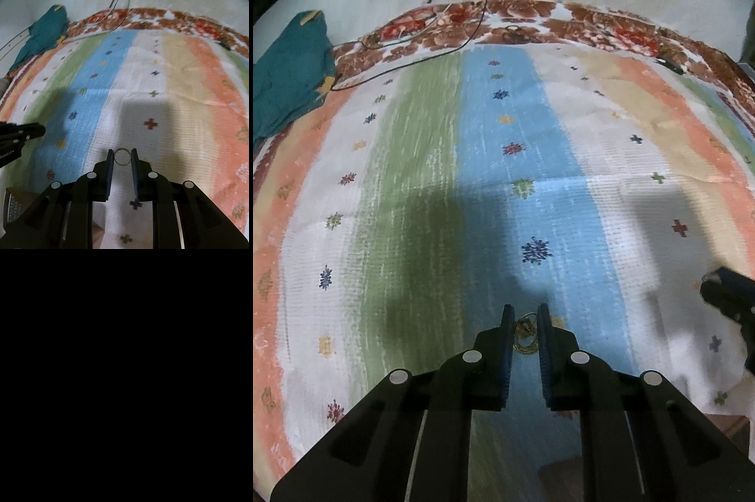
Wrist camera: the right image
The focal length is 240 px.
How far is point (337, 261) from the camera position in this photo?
175 mm

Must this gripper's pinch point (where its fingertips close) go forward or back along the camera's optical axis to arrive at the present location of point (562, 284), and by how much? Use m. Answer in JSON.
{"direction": "forward", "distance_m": 0.038}

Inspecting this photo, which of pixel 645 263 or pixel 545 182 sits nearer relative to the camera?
pixel 645 263

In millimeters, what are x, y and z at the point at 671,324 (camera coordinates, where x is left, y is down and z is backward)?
(-132, 59, -148)

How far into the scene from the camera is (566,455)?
0.376ft

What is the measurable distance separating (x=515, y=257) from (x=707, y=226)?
20.3cm

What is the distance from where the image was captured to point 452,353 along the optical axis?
14.8 cm

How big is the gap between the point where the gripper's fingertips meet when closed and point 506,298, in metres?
0.038

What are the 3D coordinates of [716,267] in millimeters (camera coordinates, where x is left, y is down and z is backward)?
(-206, 16, -162)

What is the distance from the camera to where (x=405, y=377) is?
6.5cm

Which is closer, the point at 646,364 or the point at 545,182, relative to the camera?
the point at 646,364

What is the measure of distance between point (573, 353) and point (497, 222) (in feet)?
0.433

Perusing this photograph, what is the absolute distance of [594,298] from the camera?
0.162m

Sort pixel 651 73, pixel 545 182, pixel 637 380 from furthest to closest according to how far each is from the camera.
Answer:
pixel 651 73 > pixel 545 182 > pixel 637 380

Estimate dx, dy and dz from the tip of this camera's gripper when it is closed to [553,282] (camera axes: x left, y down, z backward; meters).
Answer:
(-0.024, -0.014, -0.039)

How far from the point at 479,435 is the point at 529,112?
1.045 ft

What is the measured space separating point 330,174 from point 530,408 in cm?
31.6

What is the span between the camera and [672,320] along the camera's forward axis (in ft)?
0.489

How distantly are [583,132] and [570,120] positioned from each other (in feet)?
0.080

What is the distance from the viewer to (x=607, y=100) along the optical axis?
0.264m

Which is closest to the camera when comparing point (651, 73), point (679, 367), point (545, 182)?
point (679, 367)

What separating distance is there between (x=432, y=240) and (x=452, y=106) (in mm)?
194

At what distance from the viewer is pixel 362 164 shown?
224 mm

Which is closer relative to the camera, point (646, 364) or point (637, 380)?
point (637, 380)

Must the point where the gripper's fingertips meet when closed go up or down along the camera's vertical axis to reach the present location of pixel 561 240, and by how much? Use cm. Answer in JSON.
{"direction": "up", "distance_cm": 4.5}

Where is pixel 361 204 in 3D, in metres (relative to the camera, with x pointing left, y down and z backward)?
(0.142, -0.046, -0.201)

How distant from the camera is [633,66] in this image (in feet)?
1.110
